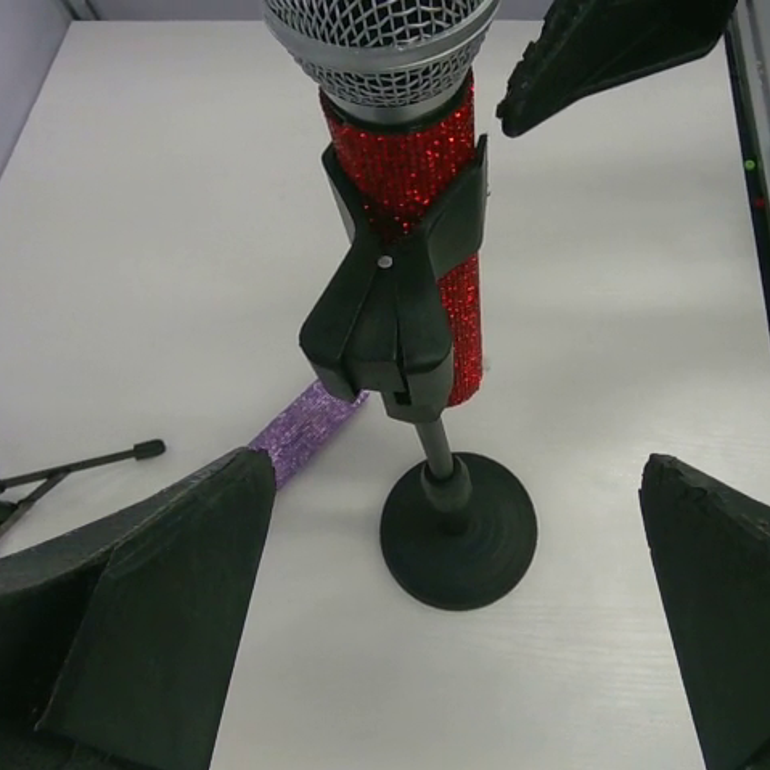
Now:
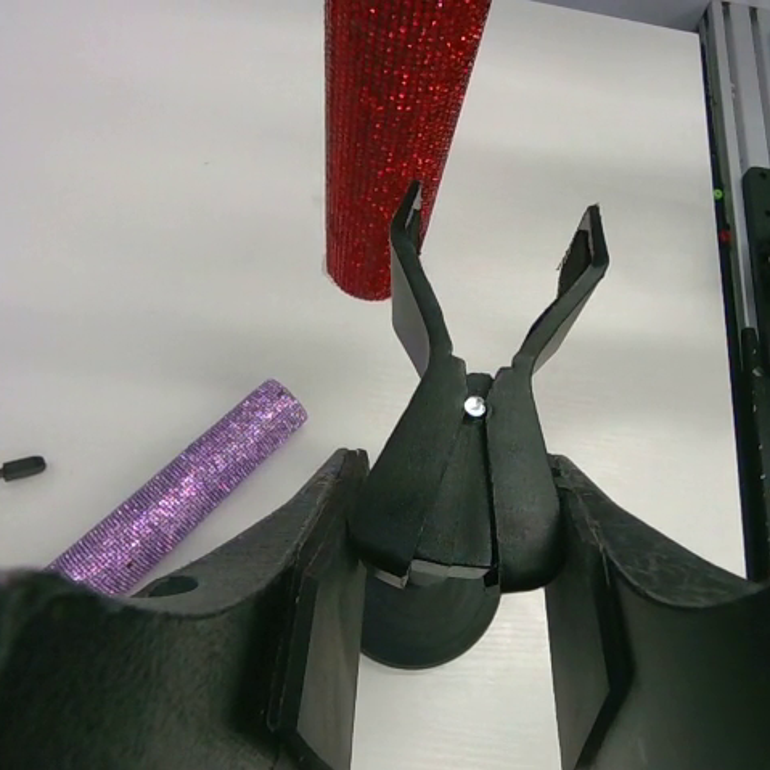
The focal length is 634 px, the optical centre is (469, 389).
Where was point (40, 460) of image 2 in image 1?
[161, 443]
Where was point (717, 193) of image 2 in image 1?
[749, 164]
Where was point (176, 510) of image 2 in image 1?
hidden
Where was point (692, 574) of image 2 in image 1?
on the gripper
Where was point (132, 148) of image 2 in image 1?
[225, 194]
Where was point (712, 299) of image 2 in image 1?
[747, 261]
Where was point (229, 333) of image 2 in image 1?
hidden
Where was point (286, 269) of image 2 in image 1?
hidden
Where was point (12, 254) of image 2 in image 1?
[138, 287]
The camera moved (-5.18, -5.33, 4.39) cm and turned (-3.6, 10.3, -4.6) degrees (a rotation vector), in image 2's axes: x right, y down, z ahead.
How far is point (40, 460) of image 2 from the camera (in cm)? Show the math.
In image 1: (161, 443)
Lens distortion: small
Corrected for the turn = (161, 443) rotated by (3.6, -10.3, 4.6) degrees = (4, 374)
Shift in y = 374 − 460 = -86 px
Pixels from centre = 374 − 389 = -15 px
Depth = (focal length × move down − pixels from centre × move ahead) / shift = (634 × (-5.33) − (-15) × 4.39) / (-86) = (-3379.22 − (-65.85)) / (-86) = -3313.37 / (-86) = 38.5 cm
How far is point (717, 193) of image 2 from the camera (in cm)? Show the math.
In image 1: (749, 164)
Lens distortion: small
Corrected for the turn = (749, 164) rotated by (3.6, -10.3, 4.6) degrees = (644, 152)
Shift in x = 644 − 717 = -73 px
Pixels from centre = 644 − 469 = 175 px
Depth = (focal length × move right − pixels from centre × move ahead) / shift = (634 × (-5.18) − 175 × 4.39) / (-73) = (-3284.12 − 768.25) / (-73) = -4052.37 / (-73) = 55.5 cm
